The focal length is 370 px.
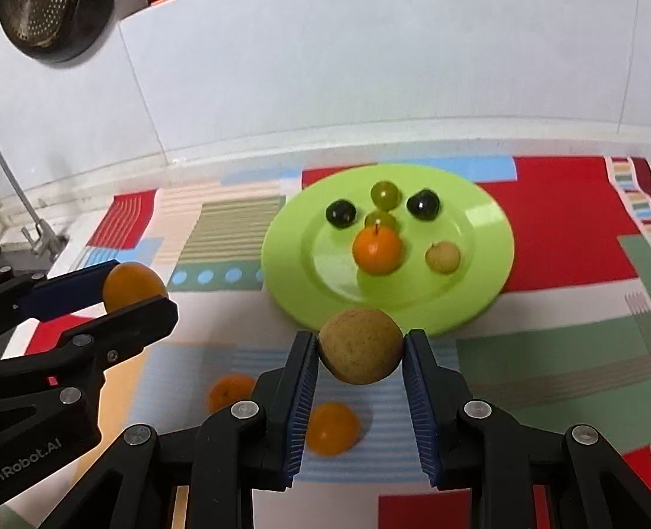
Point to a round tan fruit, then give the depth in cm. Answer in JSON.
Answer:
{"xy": [360, 344], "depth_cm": 10.9}

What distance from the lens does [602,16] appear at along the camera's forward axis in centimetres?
22.9

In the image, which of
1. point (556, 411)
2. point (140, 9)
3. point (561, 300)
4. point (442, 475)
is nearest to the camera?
point (442, 475)

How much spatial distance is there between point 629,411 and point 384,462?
17.2 cm

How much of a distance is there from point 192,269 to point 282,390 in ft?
0.948

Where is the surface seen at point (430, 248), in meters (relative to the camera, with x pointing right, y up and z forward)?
(0.083, 0.012, 0.280)

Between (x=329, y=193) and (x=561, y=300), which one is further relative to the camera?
(x=329, y=193)

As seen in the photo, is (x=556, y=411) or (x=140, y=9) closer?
(x=556, y=411)

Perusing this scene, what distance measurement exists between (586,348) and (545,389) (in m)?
0.049

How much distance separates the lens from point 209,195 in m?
0.417

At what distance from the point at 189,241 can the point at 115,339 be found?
11.08 inches

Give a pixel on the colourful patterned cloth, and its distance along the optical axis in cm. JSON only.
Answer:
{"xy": [562, 202], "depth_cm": 31.3}

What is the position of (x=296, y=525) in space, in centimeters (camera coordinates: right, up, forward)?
(-2.1, -15.5, 17.7)

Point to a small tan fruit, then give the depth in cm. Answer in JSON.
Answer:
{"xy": [443, 256], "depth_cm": 27.0}

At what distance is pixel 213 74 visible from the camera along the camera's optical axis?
1.136ft

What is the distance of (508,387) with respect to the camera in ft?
0.692

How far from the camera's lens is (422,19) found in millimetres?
283

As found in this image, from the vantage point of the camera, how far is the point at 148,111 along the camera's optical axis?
0.385m

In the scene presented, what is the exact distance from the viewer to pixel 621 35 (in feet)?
0.773

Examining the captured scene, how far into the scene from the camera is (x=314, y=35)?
30.8 centimetres
